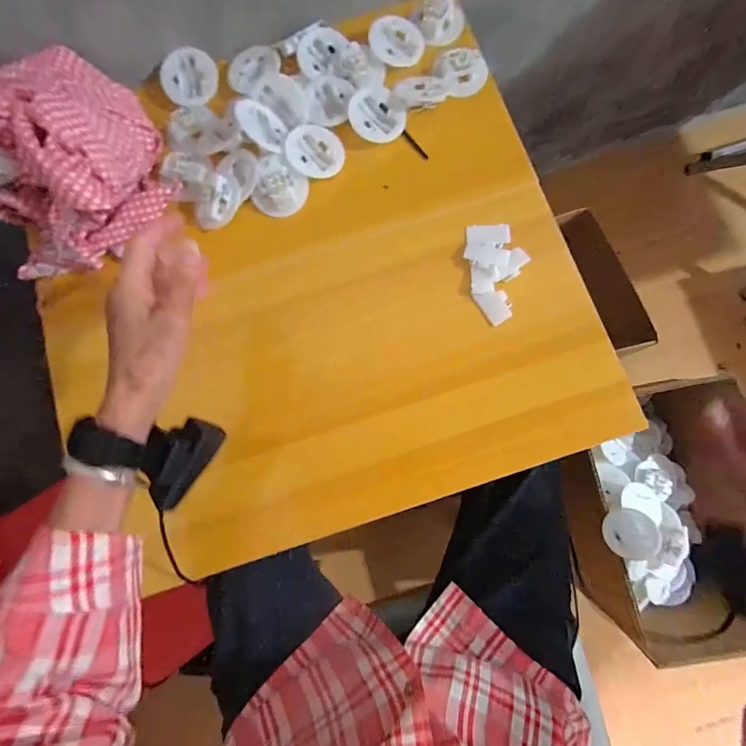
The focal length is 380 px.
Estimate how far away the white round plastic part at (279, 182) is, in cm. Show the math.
Edge pixels: (278, 155), (278, 218)
Real size ~ 7.2 cm
Size in pixels = 218 - 155 = 63 px
Distance = focal length * real size / size in pixels = 380 * 7.2 / 63 = 43.4 cm
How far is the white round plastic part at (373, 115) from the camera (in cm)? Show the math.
Edge pixels: (347, 115), (407, 115)
Real size ~ 7.0 cm
Size in pixels = 407 - 347 = 60 px
Distance = focal length * real size / size in pixels = 380 * 7.0 / 60 = 44.3 cm
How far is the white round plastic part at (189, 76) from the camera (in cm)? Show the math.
Edge pixels: (189, 46), (189, 107)
Real size ~ 7.4 cm
Size in pixels = 107 - 46 = 61 px
Distance = focal length * real size / size in pixels = 380 * 7.4 / 61 = 46.1 cm
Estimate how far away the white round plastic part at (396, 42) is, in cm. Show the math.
Edge pixels: (367, 41), (425, 41)
Real size ~ 6.9 cm
Size in pixels = 425 - 367 = 58 px
Distance = focal length * real size / size in pixels = 380 * 6.9 / 58 = 45.2 cm
